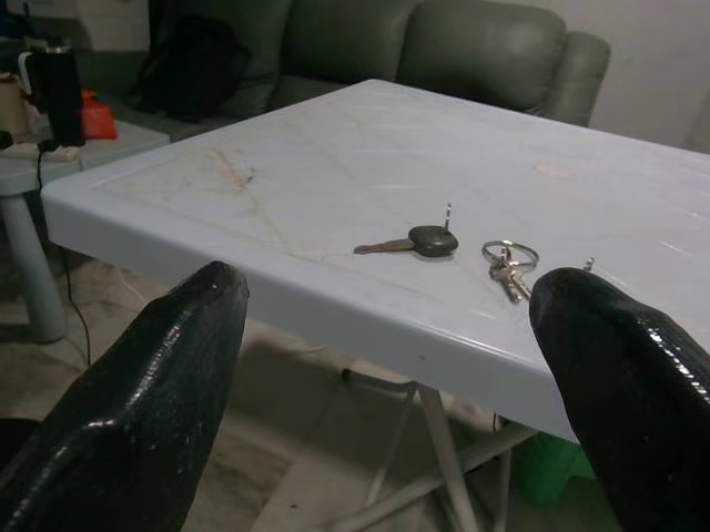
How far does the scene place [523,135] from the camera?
0.709 meters

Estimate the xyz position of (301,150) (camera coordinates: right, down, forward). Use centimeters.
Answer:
(-5.6, -11.6, 48.6)

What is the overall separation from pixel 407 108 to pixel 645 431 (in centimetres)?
75.2

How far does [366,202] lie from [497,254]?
0.389 feet

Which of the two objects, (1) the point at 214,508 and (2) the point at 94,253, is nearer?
(2) the point at 94,253

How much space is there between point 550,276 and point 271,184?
32.4 cm

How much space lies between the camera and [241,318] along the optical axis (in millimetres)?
99

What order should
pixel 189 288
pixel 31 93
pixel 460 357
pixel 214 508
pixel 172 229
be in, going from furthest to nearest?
pixel 31 93
pixel 214 508
pixel 172 229
pixel 460 357
pixel 189 288

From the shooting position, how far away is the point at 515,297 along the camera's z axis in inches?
11.15

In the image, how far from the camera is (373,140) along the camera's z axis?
1.849 ft

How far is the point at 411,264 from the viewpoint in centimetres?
30.6

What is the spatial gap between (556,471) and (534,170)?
25.32 inches

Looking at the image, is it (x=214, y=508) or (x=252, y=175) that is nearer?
(x=252, y=175)

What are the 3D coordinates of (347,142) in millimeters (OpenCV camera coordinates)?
(-7, -137, 537)

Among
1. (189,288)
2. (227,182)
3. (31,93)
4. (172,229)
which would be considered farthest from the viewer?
(31,93)

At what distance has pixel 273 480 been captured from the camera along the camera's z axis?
903mm

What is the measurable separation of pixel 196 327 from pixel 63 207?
0.300 meters

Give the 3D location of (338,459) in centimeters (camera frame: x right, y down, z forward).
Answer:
(-3.1, 43.0, 96.2)

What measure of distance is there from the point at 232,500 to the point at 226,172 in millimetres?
716

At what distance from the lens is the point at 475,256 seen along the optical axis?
1.073 feet

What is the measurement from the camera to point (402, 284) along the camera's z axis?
28.3 centimetres

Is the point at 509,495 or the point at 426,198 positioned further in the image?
the point at 509,495

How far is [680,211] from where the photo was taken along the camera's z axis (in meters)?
0.488
